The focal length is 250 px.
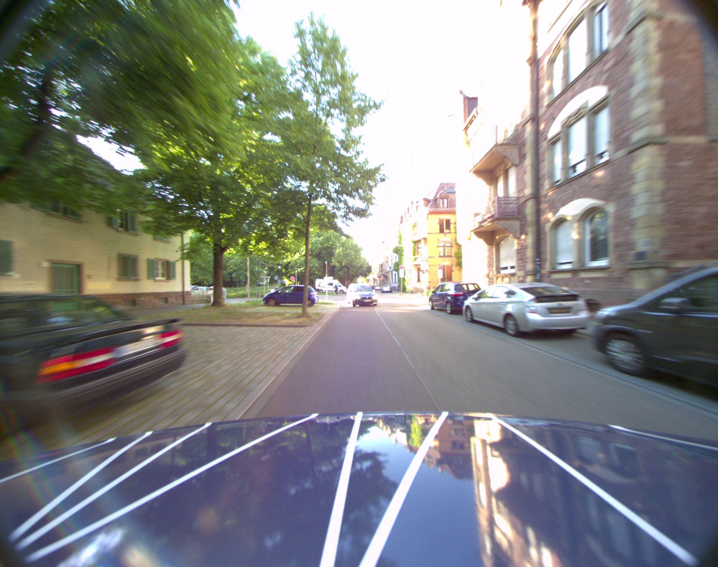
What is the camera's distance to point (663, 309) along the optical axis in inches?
140

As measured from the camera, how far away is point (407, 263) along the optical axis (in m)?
38.5

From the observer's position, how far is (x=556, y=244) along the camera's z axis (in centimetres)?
1044

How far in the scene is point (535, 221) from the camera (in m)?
11.1

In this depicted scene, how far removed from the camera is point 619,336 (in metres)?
4.07

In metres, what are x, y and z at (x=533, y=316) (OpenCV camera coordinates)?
(4.44, 0.78, 6.46)

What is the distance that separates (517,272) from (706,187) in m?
6.05

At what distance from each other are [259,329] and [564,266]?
12.3 m

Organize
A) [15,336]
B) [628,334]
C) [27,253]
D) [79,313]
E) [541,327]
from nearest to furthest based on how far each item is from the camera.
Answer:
[15,336] < [79,313] < [628,334] < [541,327] < [27,253]

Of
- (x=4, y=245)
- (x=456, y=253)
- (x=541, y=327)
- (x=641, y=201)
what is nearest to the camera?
(x=541, y=327)

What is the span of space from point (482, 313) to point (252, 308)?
13675 millimetres

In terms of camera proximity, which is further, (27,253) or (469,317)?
(27,253)

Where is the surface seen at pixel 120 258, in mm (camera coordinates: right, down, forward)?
(-13552, -1586, 14269)

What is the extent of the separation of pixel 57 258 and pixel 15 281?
177 centimetres

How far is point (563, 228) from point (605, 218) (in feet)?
4.61

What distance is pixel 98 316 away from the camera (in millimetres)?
3469

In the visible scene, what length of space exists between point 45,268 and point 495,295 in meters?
18.0

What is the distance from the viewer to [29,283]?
10.3m

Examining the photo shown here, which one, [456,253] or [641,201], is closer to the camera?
[641,201]

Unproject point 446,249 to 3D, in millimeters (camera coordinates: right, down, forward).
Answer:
(12023, -5179, 35412)

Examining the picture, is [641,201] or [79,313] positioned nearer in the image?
[79,313]

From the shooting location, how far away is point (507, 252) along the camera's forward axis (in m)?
13.5

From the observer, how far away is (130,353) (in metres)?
3.00
